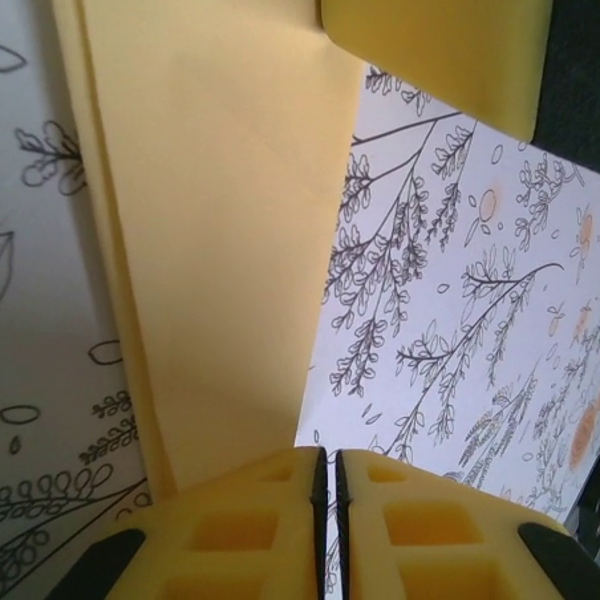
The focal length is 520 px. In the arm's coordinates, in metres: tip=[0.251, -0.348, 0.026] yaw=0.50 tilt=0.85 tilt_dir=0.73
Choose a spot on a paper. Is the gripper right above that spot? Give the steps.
Paper: at (505, 284)
Spot straight below the gripper: (294, 451)
Offset right in the picture ≈ 0.094 m
Offset up in the picture ≈ 0.013 m
Picture right, in the arm's axes = (cos(yaw), sin(yaw)) = (cos(0.50), sin(0.50)) = (0.878, 0.479)
Picture up, in the arm's axes = (-sin(yaw), cos(yaw)) = (-0.479, 0.878)
Move = offset right * picture right + offset up * picture up = 0.094 * (0.878, 0.479) + 0.013 * (-0.479, 0.878) = (0.076, 0.056) m
Target = tip + move = (0.251, -0.348) + (0.076, 0.056) = (0.327, -0.292) m
Distance to move = sqrt(0.076^2 + 0.056^2) = 0.094 m
Lined up (within 0.02 m)? 0.094 >= 0.02, so no
